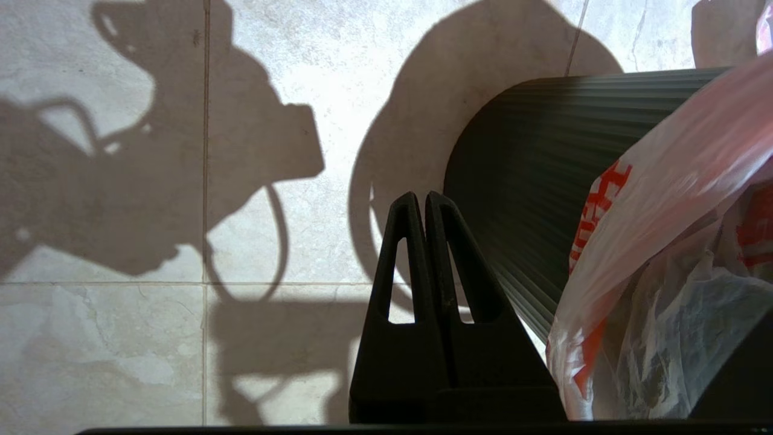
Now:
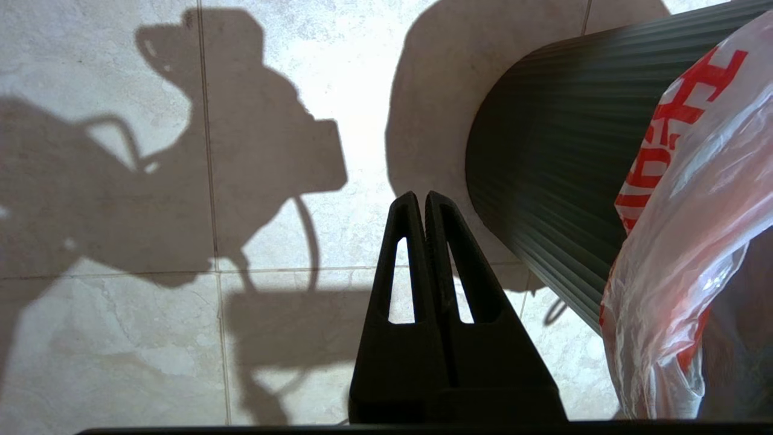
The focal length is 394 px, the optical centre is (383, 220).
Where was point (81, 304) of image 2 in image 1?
[61, 311]
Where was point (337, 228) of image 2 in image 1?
[326, 245]
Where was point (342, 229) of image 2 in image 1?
[330, 246]
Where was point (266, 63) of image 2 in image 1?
[269, 83]
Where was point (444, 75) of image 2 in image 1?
[437, 107]
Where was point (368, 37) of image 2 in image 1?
[369, 66]
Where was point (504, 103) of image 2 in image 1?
[493, 139]
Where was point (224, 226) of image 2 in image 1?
[215, 239]
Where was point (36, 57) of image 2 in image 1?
[35, 64]
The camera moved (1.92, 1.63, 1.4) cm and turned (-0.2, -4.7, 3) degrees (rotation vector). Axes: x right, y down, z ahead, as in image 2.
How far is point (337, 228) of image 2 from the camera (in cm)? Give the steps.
In image 1: (326, 245)
Lens distortion: small
Without the rotation = (326, 245) rotated by (0.2, 4.7, -3) degrees = (360, 245)
Shift in x = 360 - 337 = 23 px
Pixels from centre = 360 - 383 = -23 px
Depth = (focal length * move right - pixels from centre * move ahead) / shift = (394 * 1.92 - (-23) * 1.4) / 23 = (756.48 - (-32.2)) / 23 = 788.68 / 23 = 34.3 cm
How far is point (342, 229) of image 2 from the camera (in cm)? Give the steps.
In image 1: (330, 246)
Lens distortion: small
Without the rotation = (330, 246) rotated by (0.2, 4.7, -3) degrees = (364, 246)
Shift in x = 364 - 342 = 22 px
Pixels from centre = 364 - 383 = -19 px
Depth = (focal length * move right - pixels from centre * move ahead) / shift = (394 * 1.92 - (-19) * 1.4) / 22 = (756.48 - (-26.6)) / 22 = 783.08 / 22 = 35.6 cm
